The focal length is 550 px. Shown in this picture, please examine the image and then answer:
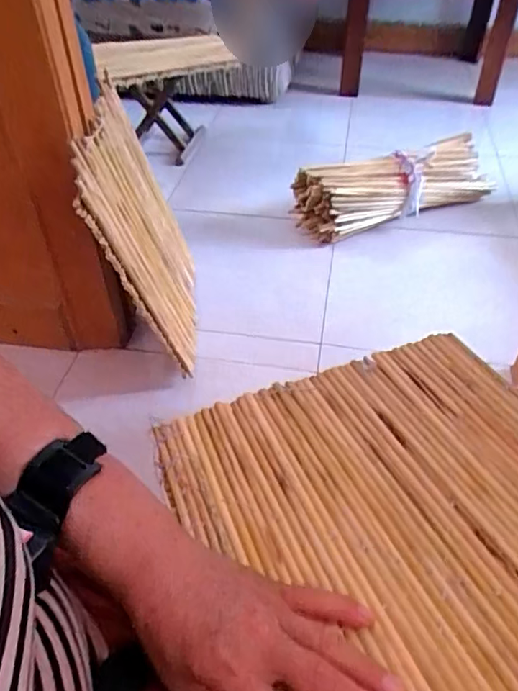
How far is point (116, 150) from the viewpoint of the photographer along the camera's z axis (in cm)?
101.6

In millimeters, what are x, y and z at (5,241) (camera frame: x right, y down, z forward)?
(-471, -193, 1021)

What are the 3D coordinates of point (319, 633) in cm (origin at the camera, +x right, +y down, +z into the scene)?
(3.5, 16.6, 31.6)

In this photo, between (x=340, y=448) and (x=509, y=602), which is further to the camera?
(x=340, y=448)

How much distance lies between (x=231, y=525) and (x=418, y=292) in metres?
1.093

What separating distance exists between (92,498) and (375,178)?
120.2 cm

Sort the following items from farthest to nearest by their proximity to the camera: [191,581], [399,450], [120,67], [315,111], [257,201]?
[257,201], [315,111], [120,67], [399,450], [191,581]

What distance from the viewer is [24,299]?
1.081m

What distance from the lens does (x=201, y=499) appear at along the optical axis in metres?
0.428

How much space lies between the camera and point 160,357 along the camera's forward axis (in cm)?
110.3

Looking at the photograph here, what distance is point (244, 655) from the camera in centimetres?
29.6

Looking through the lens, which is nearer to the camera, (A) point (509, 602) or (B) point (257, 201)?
(A) point (509, 602)

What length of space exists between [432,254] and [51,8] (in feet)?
3.263

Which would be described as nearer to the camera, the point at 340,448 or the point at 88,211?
the point at 340,448

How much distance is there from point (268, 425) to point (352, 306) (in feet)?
3.055

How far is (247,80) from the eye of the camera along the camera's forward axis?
1.826 metres

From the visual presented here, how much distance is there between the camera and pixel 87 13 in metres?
1.839

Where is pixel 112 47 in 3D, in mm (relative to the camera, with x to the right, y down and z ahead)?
(-389, -793, 1461)

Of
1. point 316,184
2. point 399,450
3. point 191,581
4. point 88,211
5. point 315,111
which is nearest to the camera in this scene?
point 191,581

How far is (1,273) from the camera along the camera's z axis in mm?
1057

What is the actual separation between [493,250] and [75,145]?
41.26 inches

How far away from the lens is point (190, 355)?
3.523 feet

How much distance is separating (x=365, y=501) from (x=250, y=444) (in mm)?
105
